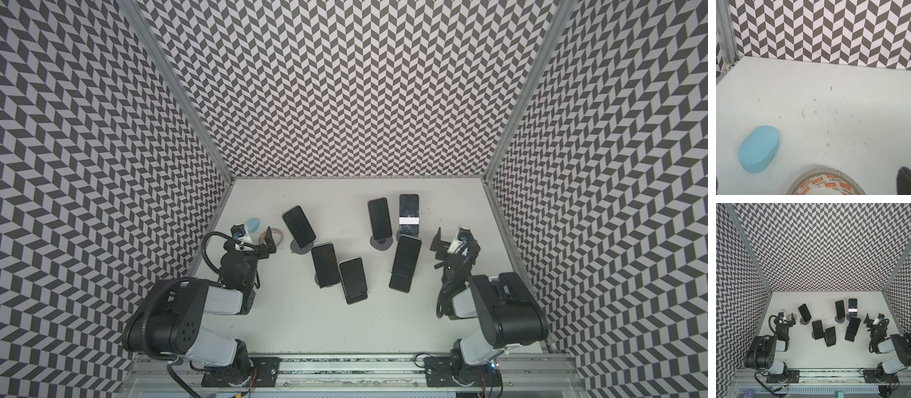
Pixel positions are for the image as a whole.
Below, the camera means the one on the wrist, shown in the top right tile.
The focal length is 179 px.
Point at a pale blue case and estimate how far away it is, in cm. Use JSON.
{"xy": [759, 145], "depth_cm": 24.1}
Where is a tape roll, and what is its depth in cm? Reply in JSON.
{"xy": [829, 177], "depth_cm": 21.3}
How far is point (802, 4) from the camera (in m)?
0.451
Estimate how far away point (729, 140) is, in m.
0.277
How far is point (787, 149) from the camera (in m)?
0.265
